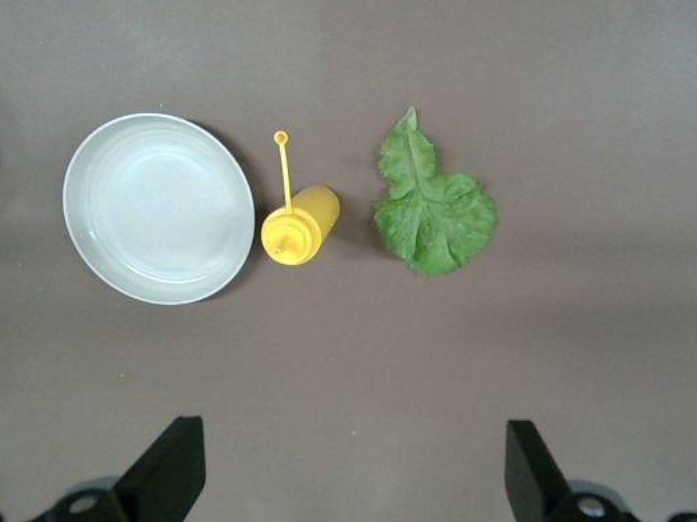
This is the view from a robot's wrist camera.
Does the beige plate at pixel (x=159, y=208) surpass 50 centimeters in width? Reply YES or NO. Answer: NO
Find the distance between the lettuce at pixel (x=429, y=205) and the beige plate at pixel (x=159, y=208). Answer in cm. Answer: 29 centimeters
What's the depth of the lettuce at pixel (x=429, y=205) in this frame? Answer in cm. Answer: 53 centimeters
